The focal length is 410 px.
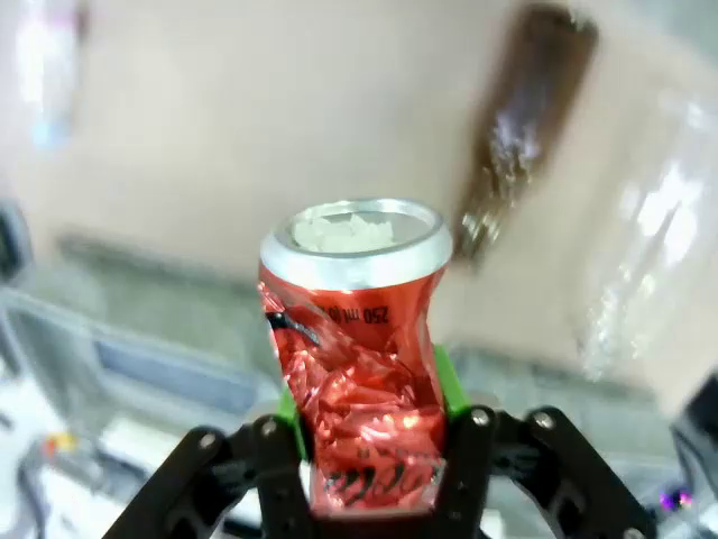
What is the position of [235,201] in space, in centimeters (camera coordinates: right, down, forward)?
(-9.8, -6.0, 30.8)

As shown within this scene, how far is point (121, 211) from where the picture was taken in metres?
0.324

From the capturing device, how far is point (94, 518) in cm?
86.0

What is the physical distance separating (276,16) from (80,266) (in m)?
0.273

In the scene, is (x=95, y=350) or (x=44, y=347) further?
(x=95, y=350)

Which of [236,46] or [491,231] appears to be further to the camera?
[491,231]

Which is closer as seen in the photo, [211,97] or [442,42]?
[442,42]

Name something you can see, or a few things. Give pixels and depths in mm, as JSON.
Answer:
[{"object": "red can", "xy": [359, 326], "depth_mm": 101}]

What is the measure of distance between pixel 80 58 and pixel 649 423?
625 mm

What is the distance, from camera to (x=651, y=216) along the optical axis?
0.271 metres

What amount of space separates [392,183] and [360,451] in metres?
0.218

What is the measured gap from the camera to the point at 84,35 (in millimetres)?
241

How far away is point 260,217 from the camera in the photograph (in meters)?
0.313

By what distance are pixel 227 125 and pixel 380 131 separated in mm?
113

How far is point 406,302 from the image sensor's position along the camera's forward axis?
0.333 ft

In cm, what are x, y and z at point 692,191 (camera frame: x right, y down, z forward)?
(27.6, -7.1, 25.4)

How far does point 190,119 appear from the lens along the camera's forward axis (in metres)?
0.276

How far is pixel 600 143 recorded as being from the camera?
0.823 ft
